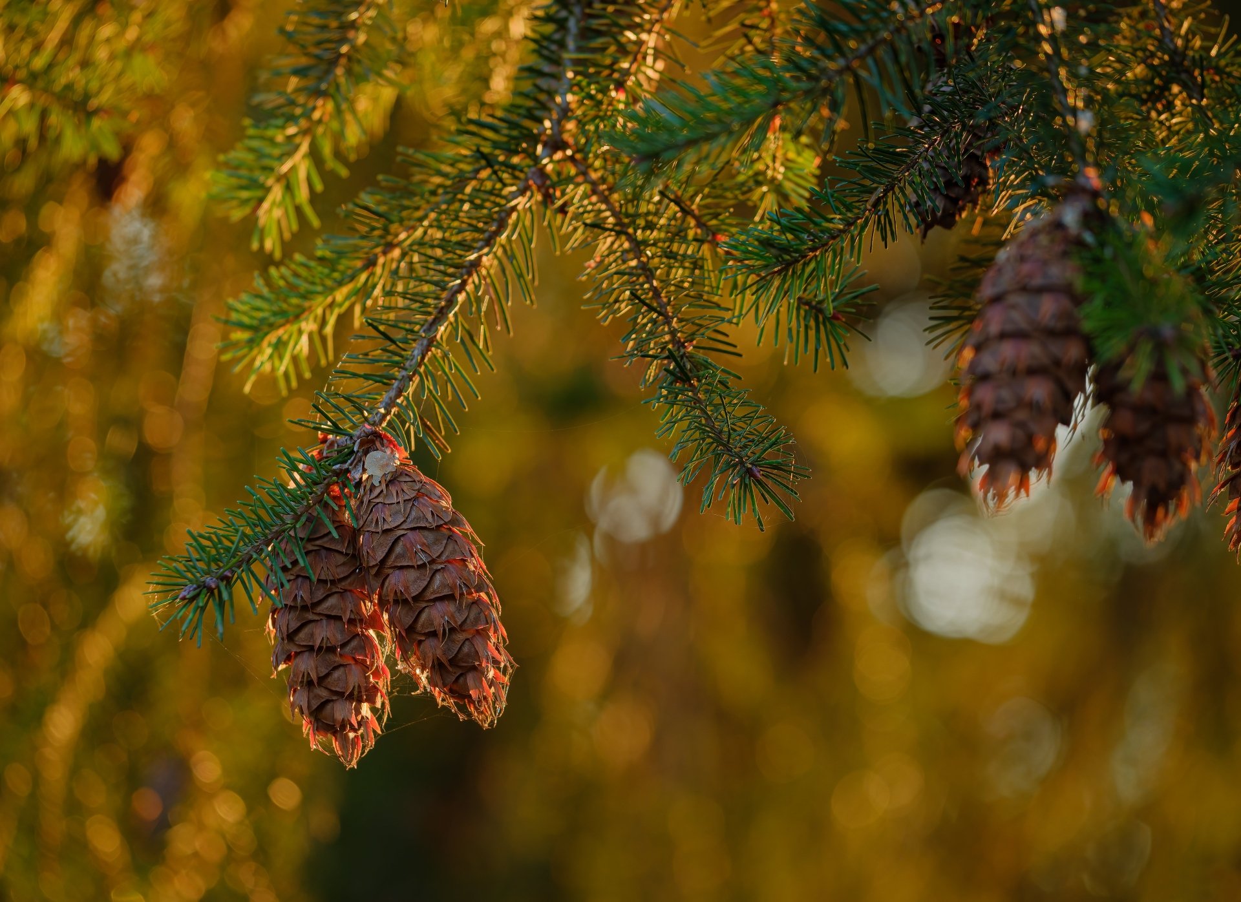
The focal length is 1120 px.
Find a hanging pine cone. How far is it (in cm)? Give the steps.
Position in the image: (1024, 356)
Edges: (992, 503), (1069, 198)
Apparent size = √((1069 − 992)² + (503 − 198)²) = 315 px
Physical size ≈ 7.5 cm
Distance from the camera = focal length × physical size ÷ apparent size = 1120 × 7.5 ÷ 315 = 26.7 cm
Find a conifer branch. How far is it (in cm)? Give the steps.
Position in the image: (688, 364)
Edges: (576, 155), (762, 524)
Apparent size = √((762 − 576)² + (524 − 155)²) = 413 px
Physical size ≈ 13.1 cm
Distance from the camera = focal length × physical size ÷ apparent size = 1120 × 13.1 ÷ 413 = 35.5 cm
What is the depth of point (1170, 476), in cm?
26.0
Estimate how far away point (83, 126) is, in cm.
44.8
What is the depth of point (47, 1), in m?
0.45
